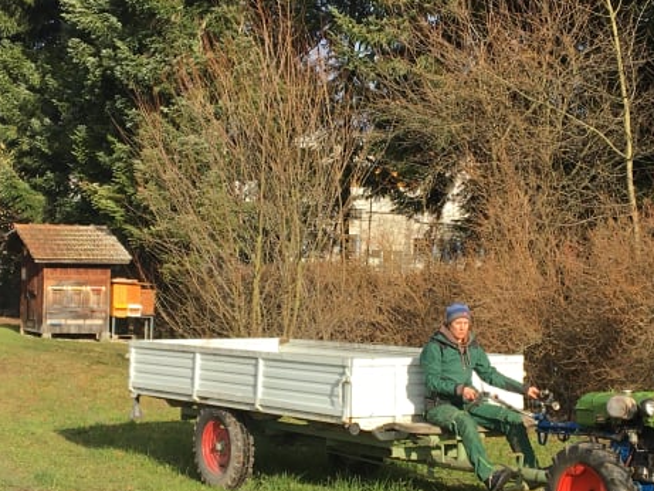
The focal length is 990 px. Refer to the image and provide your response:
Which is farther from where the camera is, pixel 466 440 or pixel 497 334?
pixel 497 334

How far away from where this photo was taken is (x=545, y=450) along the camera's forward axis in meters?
10.9

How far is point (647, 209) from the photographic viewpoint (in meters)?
15.0

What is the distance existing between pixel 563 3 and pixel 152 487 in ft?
37.7

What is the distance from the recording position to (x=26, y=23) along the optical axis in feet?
111

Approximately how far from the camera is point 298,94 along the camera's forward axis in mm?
17628

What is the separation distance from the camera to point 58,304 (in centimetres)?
2968

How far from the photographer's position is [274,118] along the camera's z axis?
56.5 feet

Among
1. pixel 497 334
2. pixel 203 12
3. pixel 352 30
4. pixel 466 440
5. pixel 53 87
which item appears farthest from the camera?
pixel 53 87

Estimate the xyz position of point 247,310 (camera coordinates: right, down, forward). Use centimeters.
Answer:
(-138, 112, 1720)

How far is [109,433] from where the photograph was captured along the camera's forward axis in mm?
12680

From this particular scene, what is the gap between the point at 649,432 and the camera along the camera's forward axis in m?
6.65

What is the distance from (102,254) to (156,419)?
15.9 meters

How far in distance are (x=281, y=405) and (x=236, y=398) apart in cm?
73

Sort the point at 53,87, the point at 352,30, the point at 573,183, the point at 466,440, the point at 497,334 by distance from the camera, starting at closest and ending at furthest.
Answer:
the point at 466,440 < the point at 497,334 < the point at 573,183 < the point at 352,30 < the point at 53,87

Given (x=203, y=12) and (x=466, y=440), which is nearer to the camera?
(x=466, y=440)

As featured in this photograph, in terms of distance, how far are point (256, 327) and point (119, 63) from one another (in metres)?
11.0

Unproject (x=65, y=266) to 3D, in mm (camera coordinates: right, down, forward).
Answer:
(-7712, 610, 29390)

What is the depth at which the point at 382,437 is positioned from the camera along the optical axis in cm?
761

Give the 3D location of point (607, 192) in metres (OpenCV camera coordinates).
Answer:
(4.66, -0.88, 16.23)

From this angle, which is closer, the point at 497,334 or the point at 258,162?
the point at 497,334

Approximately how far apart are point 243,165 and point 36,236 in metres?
14.4

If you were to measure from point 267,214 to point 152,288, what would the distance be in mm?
13102
